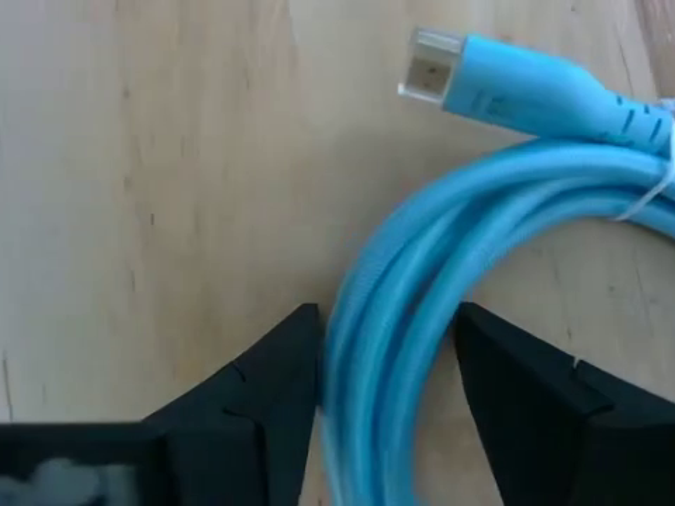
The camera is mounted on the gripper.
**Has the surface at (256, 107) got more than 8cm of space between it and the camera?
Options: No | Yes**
Yes

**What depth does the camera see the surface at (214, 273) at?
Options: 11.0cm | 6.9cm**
11.0cm

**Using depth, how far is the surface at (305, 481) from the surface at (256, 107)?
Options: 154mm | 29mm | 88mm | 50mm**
88mm

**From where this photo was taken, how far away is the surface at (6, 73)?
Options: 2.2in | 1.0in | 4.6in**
4.6in

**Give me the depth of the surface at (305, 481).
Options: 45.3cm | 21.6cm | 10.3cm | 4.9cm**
10.3cm

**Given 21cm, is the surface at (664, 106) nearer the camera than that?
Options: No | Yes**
Yes

